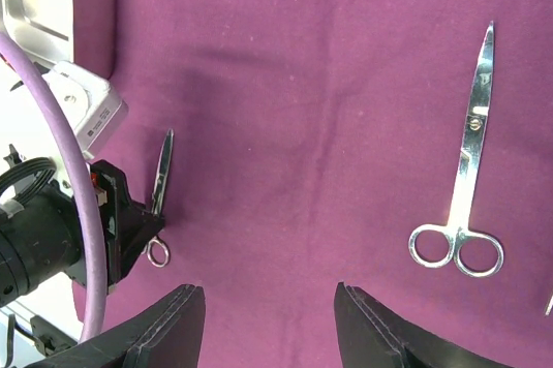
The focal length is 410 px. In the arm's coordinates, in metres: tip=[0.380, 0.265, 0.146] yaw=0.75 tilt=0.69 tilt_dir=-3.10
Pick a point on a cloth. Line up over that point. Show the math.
Cloth: at (314, 104)
Where the gripper would land: (379, 190)
Gap right in the picture ≈ -0.048 m
Gap up in the picture ≈ 0.047 m
Picture right, in the arm's axes = (cos(yaw), sin(yaw)) = (cos(0.75), sin(0.75)) = (0.732, 0.682)
Picture up, in the arm's axes = (-sin(yaw), cos(yaw)) = (-0.682, 0.732)
Move = gap right × picture right + gap up × picture up = -0.048 × (0.732, 0.682) + 0.047 × (-0.682, 0.732) = (-0.067, 0.002) m
New position = tip + move = (0.380, 0.265) + (-0.067, 0.002) = (0.313, 0.267) m
Distance to move = √((-0.067)² + 0.002²) = 0.067 m
Lined up to begin with (within 0.02 m)? 0.067 ≥ 0.02, so no
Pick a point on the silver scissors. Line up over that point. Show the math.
Silver scissors: at (456, 231)
Where the gripper would land: (379, 190)
Gap right in the picture ≈ 0.048 m
Gap up in the picture ≈ -0.016 m
Picture right, in the arm's axes = (cos(yaw), sin(yaw)) = (cos(0.75), sin(0.75)) = (0.732, 0.682)
Picture up, in the arm's axes = (-sin(yaw), cos(yaw)) = (-0.682, 0.732)
Move = gap right × picture right + gap up × picture up = 0.048 × (0.732, 0.682) + (-0.016) × (-0.682, 0.732) = (0.046, 0.021) m
New position = tip + move = (0.380, 0.265) + (0.046, 0.021) = (0.426, 0.286) m
Distance to move = √(0.046² + 0.021²) = 0.051 m
Lined up to begin with (within 0.02 m)? 0.051 ≥ 0.02, so no
